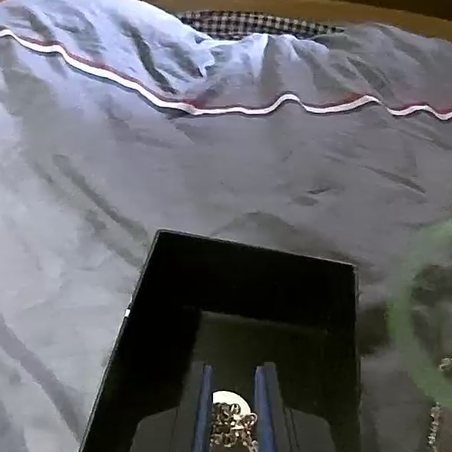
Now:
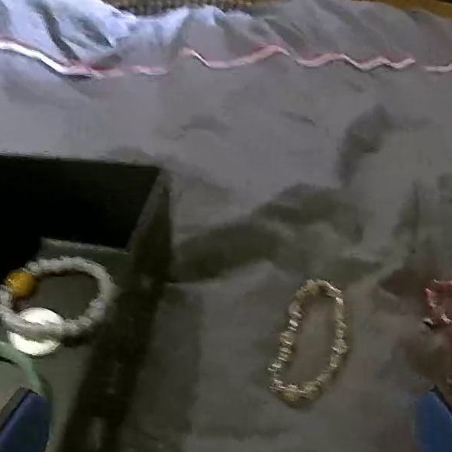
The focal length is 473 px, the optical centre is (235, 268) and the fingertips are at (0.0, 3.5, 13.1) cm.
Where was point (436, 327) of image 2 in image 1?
out of view
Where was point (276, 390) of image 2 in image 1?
out of view
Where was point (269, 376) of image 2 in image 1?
[428, 447]
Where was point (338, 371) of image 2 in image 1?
out of view
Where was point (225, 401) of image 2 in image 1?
out of view
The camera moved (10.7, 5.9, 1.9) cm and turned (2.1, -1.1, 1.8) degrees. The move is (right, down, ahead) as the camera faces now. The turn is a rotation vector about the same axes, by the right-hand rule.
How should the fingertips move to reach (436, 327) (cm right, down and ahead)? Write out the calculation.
Same point in image 1: out of view, so can't triangulate
Depth by eye ≈ 25.5 cm
Right of the camera ≈ 11.6 cm
Down from the camera ≈ 3.5 cm
From the fingertips = (right, down, depth) - fingertips = (11.6, 3.5, 25.5) - (0.0, 3.5, 13.1) = (11.6, 0.0, 12.4) cm
Between the fingers? no
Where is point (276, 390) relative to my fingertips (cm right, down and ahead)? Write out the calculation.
Same point in image 1: out of view, so can't triangulate
Depth by eye ≈ 22.2 cm
Right of the camera ≈ 1.9 cm
Down from the camera ≈ 5.9 cm
From the fingertips = (right, down, depth) - fingertips = (1.9, 5.9, 22.2) - (0.0, 3.5, 13.1) = (1.9, 2.4, 9.1) cm
Between the fingers? no
